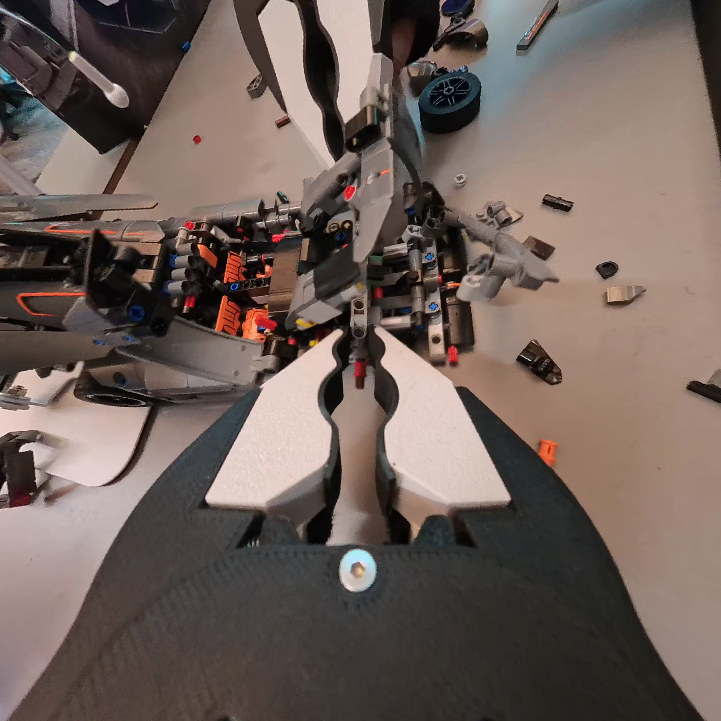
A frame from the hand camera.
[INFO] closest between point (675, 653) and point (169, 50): Point (675, 653).
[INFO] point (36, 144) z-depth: 2.387 meters.
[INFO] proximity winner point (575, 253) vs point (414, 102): Point (575, 253).
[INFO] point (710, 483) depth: 0.121 meters.
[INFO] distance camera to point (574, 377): 0.147 meters.
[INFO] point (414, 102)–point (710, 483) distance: 0.300 meters.
